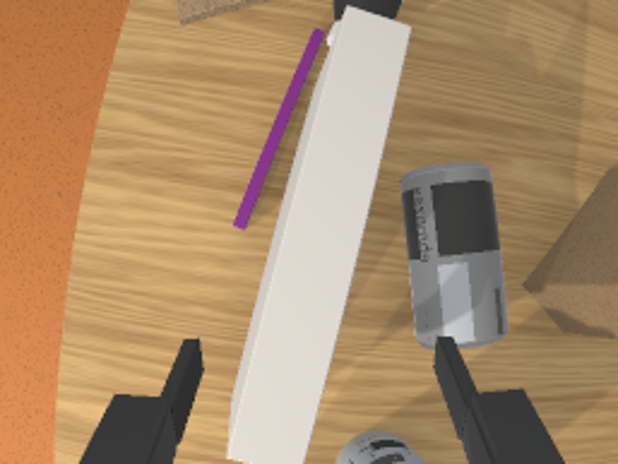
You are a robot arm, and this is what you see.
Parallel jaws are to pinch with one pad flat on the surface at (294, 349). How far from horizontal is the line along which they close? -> 90 degrees.
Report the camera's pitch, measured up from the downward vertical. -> 9 degrees.
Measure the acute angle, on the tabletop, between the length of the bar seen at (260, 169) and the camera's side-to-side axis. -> 70 degrees.
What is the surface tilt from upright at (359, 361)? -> 90 degrees.
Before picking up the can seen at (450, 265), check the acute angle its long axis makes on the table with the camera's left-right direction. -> 84 degrees.
